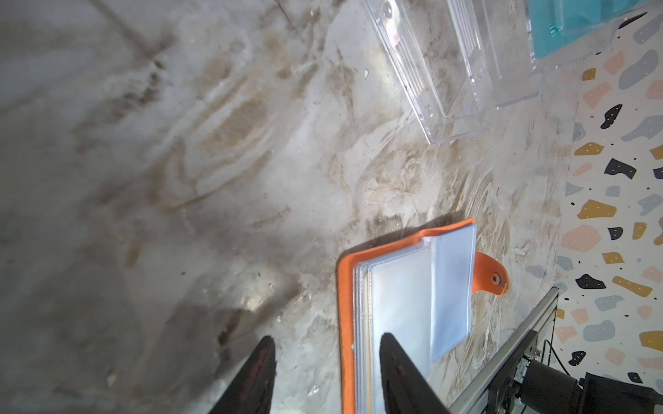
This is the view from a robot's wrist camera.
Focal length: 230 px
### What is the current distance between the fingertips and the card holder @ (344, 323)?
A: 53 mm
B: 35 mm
B

